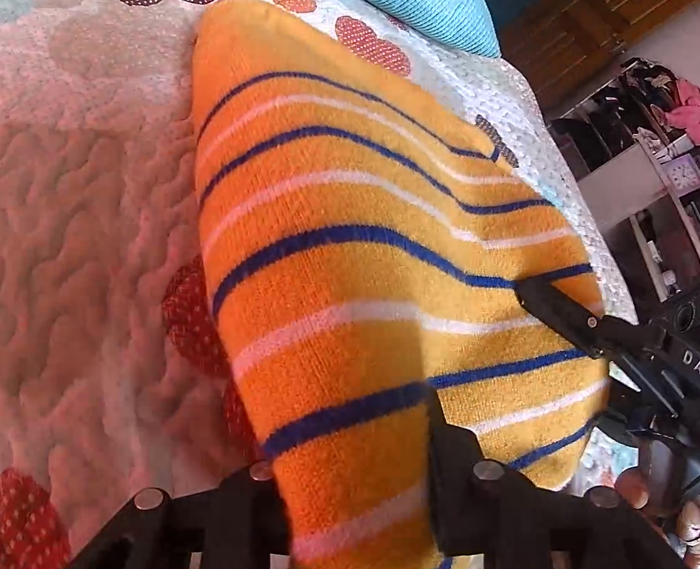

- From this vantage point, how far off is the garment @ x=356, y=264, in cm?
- Approximately 10.4 centimeters.
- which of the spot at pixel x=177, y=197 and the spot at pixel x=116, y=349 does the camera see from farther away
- Looks like the spot at pixel x=177, y=197.
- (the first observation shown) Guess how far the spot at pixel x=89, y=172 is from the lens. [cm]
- Looks like 14.5 centimeters.
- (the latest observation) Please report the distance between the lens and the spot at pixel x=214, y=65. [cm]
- It's roughly 15.6 centimeters from the lens.
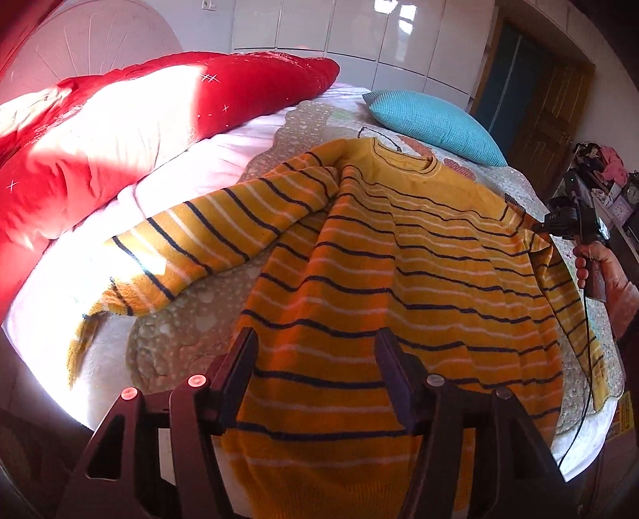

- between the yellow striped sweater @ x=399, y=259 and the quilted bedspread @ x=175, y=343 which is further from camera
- The yellow striped sweater is more distant.
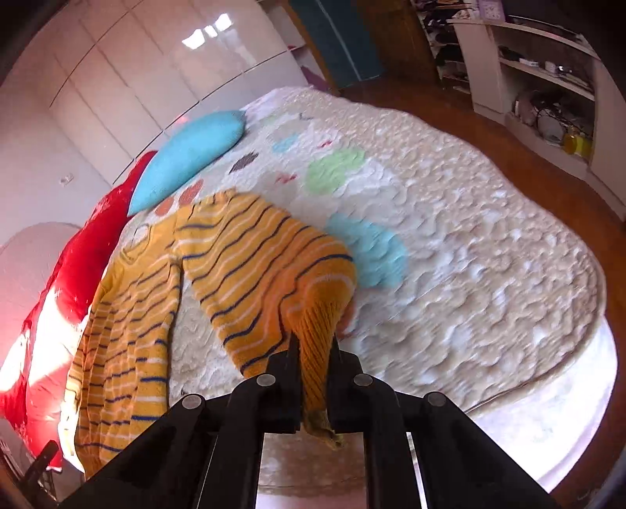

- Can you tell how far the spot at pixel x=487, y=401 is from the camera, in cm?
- That's 9.3 centimeters.
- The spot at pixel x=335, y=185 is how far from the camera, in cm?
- 25.4 centimeters from the camera.
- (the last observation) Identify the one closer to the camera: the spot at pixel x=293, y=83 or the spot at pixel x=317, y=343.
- The spot at pixel x=317, y=343, by the look of it.
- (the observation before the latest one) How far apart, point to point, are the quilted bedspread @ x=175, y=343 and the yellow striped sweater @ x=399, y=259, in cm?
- Close to 22.5 centimeters.
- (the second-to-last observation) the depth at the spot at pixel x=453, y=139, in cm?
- Its depth is about 52.0 centimeters.
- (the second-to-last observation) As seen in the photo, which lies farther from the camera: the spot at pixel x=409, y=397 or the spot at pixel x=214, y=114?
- The spot at pixel x=214, y=114, I'd say.
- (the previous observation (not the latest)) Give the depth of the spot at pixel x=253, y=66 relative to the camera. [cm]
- Around 41.2 centimeters.
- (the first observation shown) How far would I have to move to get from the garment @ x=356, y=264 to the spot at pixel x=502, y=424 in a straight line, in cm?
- I get 9.8 centimeters.
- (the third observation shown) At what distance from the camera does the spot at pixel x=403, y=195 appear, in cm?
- 20.4 centimeters, roughly.
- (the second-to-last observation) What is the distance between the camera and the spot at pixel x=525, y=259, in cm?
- Around 28.6 centimeters.
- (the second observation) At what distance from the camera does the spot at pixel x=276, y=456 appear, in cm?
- It's about 10.5 centimeters away.
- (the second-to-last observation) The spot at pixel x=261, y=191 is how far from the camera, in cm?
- Maybe 25.7 centimeters.
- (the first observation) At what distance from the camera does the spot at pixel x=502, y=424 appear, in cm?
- Around 14.5 centimeters.
